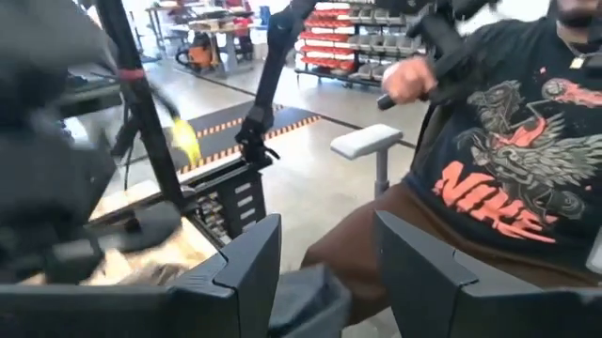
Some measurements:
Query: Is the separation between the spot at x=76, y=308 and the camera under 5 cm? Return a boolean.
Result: True
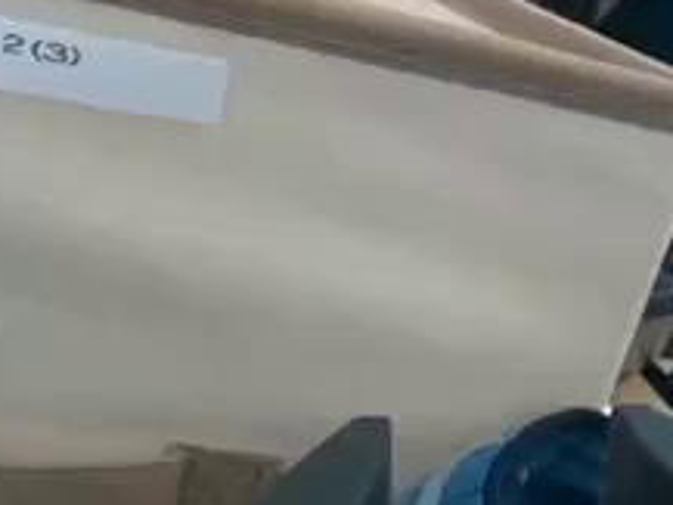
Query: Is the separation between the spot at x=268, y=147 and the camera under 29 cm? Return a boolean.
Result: True
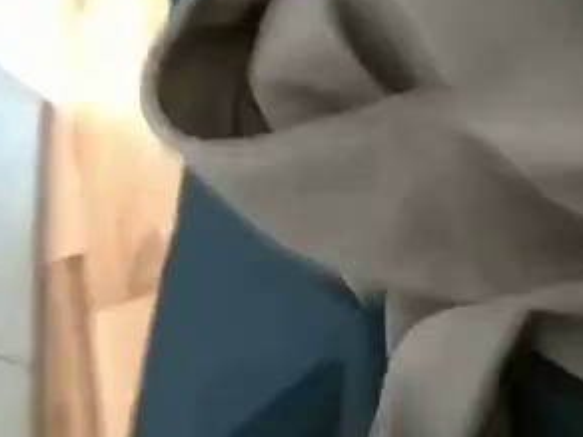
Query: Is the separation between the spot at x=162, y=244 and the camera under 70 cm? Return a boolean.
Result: True
